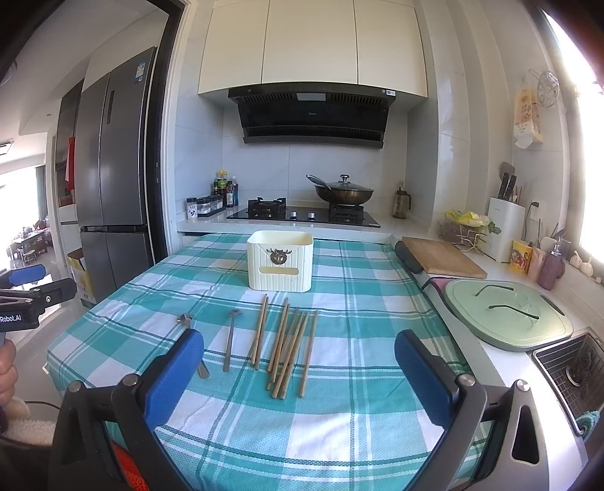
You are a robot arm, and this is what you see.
Please identify which of the cream utensil box seen at (279, 258) and the wok is nearest the camera. Use a full sentence. Out of the cream utensil box seen at (279, 258) and the wok, closest to the camera is the cream utensil box.
Seen from the camera, which is farther off, the wooden cutting board or the teal checked cloth? Use a full sentence. In this photo, of the wooden cutting board and the teal checked cloth, the more distant one is the wooden cutting board.
how far is the wooden cutting board seen at (439, 258) from the cream utensil box seen at (279, 258) in real life
Use a full sentence. Going straight from the cream utensil box seen at (279, 258) to the wooden cutting board seen at (439, 258) covers 47.3 centimeters.
